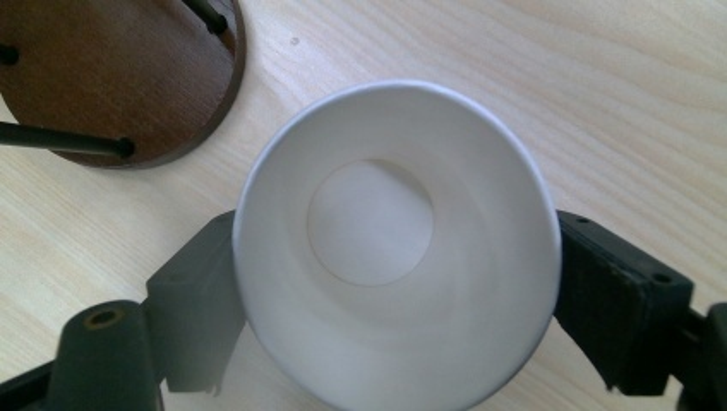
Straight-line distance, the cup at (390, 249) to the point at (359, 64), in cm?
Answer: ~8.0 cm.
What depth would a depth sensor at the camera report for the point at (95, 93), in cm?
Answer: ~15.5 cm.
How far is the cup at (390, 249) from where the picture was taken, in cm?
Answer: ~15.3 cm.
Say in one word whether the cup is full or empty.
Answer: Empty
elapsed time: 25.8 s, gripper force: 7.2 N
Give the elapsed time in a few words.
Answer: 25.8 s
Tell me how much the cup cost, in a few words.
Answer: Can't tell from the photo.
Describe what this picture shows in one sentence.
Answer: A robot gripper's two dark jaws are on either side of a white cup, seen from above, over a light wood-grain surface with a round brown wooden object with dark rods at the upper left.
